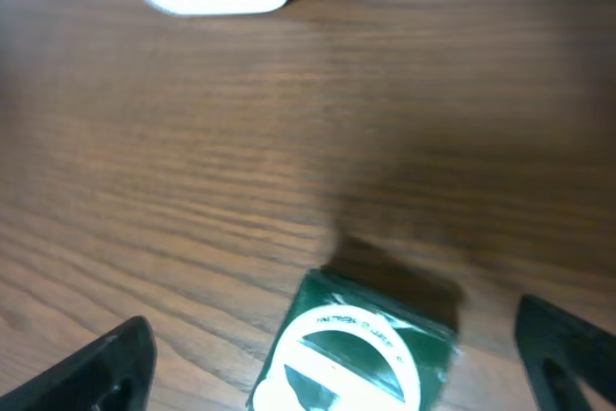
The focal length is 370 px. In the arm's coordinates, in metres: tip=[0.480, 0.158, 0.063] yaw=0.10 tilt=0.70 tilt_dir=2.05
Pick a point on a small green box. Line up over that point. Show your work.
Small green box: at (361, 354)
Spot straight below the gripper: (351, 325)
Offset right in the picture ≈ 0.003 m
Offset up in the picture ≈ -0.009 m
Picture right, in the arm's axes = (cos(yaw), sin(yaw)) = (cos(0.10), sin(0.10)) = (0.995, 0.100)
Picture up, in the arm's axes = (-sin(yaw), cos(yaw)) = (-0.100, 0.995)
Move = offset right · picture right + offset up · picture up = 0.003 · (0.995, 0.100) + (-0.009) · (-0.100, 0.995) = (0.004, -0.009) m
New position = tip + move = (0.480, 0.158) + (0.004, -0.009) = (0.484, 0.149) m
Distance to move = √(0.004² + (-0.009)²) = 0.010 m
Lined up already (within 0.02 m)? 0.010 < 0.02, so yes
